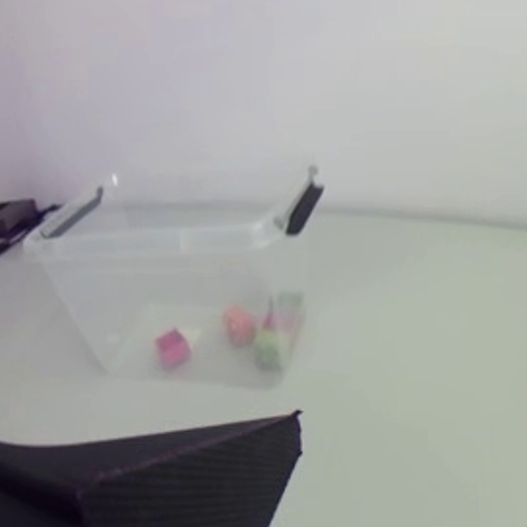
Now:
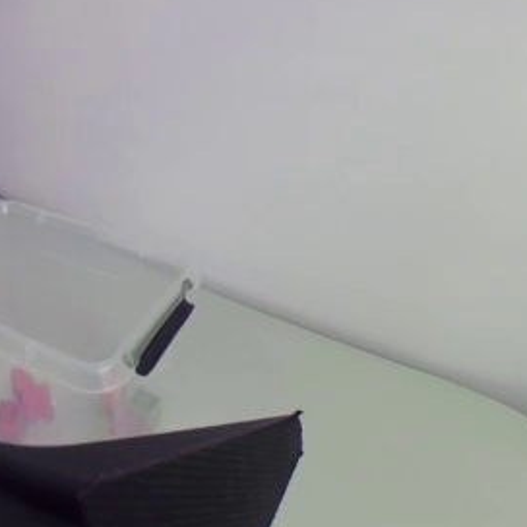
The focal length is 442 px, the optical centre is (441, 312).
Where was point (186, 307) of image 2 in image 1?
[316, 189]
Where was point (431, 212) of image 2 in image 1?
[507, 81]
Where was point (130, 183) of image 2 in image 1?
[220, 143]
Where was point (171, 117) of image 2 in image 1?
[242, 74]
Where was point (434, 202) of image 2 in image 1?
[508, 72]
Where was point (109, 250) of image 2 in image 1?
[216, 210]
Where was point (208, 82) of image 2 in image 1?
[267, 33]
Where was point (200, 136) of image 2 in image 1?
[275, 80]
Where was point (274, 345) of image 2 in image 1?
[397, 237]
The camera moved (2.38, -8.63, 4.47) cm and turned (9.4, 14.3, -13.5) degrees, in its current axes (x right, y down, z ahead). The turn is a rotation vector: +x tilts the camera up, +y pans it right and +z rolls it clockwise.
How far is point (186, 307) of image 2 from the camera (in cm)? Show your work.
Match in image 1: (316, 189)
Lens distortion: too large to triangulate
Estimated depth ≈ 32.7 cm
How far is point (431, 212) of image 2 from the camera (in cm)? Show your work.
Match in image 1: (507, 81)
Lens distortion: too large to triangulate
Estimated depth ≈ 59.4 cm
